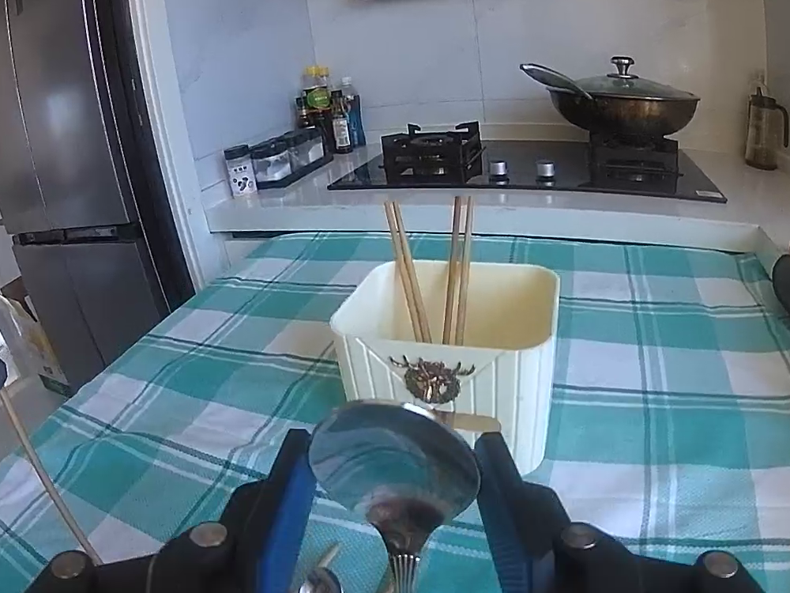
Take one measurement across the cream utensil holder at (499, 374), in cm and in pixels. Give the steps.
True size ≈ 15.1 cm
Edges: (337, 356), (553, 371)
Apparent size = √((553 − 337)² + (371 − 356)²) = 217 px
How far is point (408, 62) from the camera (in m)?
1.192
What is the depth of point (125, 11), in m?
0.689
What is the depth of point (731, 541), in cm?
25.8
